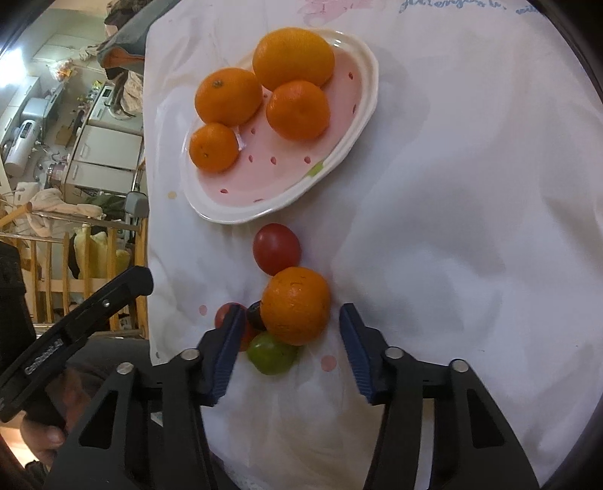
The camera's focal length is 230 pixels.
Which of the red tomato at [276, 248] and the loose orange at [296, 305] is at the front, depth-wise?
the loose orange
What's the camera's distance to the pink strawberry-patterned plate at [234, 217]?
15 centimeters
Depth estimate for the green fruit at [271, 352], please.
13 centimeters
